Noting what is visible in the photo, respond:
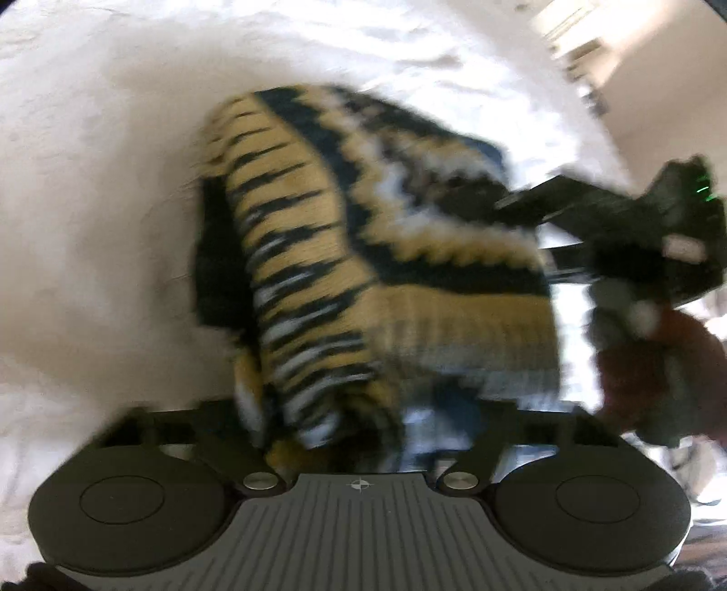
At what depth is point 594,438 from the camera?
70 millimetres

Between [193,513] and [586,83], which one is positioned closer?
[193,513]

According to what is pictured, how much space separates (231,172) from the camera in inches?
4.29

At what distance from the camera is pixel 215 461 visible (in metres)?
0.065

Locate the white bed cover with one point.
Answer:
(100,190)

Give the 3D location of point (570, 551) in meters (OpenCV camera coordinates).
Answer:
(0.035, 0.041, 0.037)

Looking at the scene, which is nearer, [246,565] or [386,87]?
[246,565]

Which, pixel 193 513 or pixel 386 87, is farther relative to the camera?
pixel 386 87

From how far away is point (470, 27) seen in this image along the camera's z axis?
0.456 meters

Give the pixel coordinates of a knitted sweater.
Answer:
(364, 254)

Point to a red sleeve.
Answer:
(654, 363)

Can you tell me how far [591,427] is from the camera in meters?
0.073

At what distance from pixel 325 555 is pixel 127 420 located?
64mm

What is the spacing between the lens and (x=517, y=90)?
1.276 ft

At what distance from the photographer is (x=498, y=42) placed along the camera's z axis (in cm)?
52.4

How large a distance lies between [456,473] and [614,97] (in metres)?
2.266

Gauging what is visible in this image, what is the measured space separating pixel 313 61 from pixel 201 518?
212 mm

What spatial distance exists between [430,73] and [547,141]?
21.9 centimetres

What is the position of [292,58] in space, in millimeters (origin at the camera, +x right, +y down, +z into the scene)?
(-38, -138, 149)

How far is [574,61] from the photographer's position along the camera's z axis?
1167 mm
